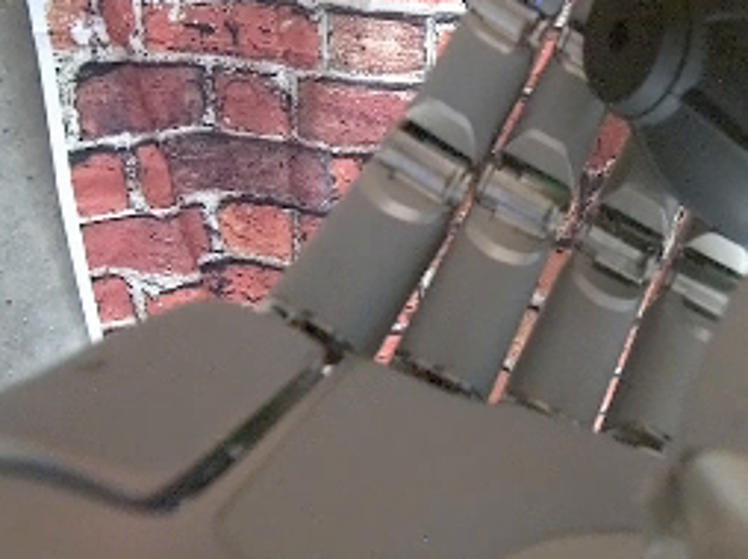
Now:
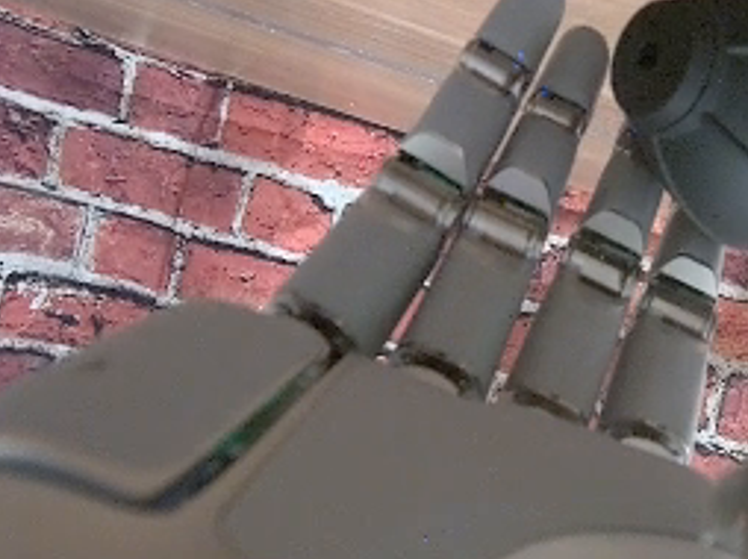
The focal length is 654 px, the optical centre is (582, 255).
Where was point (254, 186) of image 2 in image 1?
out of view
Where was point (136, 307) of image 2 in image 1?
[263, 6]
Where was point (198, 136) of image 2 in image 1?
out of view
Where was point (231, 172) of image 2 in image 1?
out of view
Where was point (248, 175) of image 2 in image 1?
out of view
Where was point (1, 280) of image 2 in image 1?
out of view
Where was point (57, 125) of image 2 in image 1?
out of view
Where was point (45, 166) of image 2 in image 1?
out of view
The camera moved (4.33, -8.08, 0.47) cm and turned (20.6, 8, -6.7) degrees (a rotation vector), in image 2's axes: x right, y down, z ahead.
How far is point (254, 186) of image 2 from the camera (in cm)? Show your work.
In image 1: out of view, so can't triangulate
Estimated depth ≈ 63.2 cm
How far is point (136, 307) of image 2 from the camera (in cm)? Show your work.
In image 1: (263, 6)
Lens distortion: small, but non-square pixels can throw off triangulation
Estimated depth ≈ 63.9 cm
